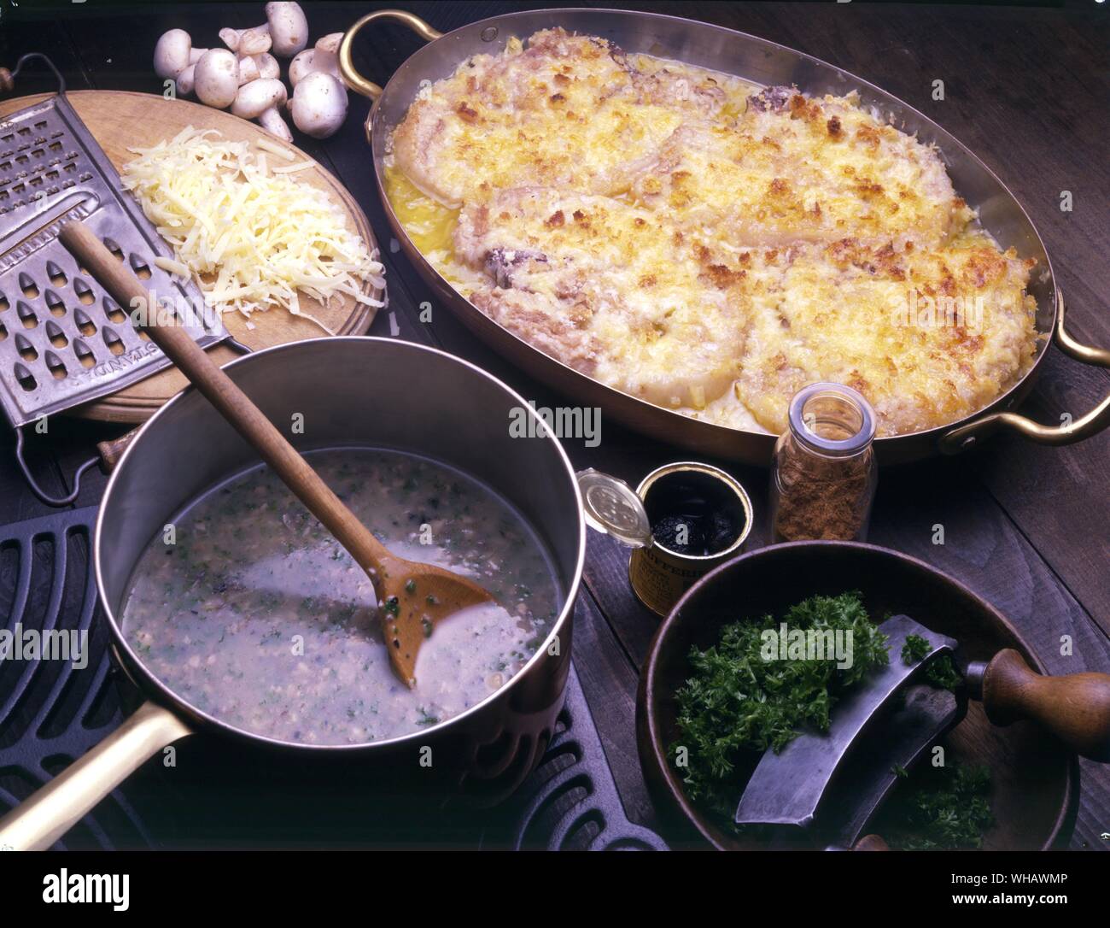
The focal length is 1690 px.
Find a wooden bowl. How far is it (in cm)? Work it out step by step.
Pixel: (883, 591)
Endpoints: (663, 625), (1072, 754)
Apparent size = sqrt((1072 - 663)^2 + (754 - 625)^2) = 429 px
True size ≈ 18.3 cm
Depth = focal length * true size / apparent size = 1690 * 18.3 / 429 = 72.1 cm
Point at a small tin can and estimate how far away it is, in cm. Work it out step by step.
Pixel: (669, 525)
Endpoints: (587, 517), (750, 531)
Apparent size = sqrt((750 - 587)^2 + (531 - 517)^2) = 164 px
True size ≈ 7.5 cm
Depth = focal length * true size / apparent size = 1690 * 7.5 / 164 = 77.3 cm
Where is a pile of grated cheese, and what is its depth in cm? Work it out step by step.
Pixel: (248, 226)
Endpoints: (129, 150), (382, 303)
Apparent size = sqrt((382 - 129)^2 + (303 - 150)^2) = 296 px
True size ≈ 15.7 cm
Depth = focal length * true size / apparent size = 1690 * 15.7 / 296 = 89.6 cm
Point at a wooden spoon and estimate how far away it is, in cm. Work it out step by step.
Pixel: (385, 569)
Endpoints: (66, 226), (432, 629)
Apparent size = sqrt((432 - 66)^2 + (629 - 226)^2) = 544 px
True size ≈ 21.9 cm
Depth = focal length * true size / apparent size = 1690 * 21.9 / 544 = 68.0 cm
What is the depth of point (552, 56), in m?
0.986
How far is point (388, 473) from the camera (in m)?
0.754
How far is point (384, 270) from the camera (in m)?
0.928
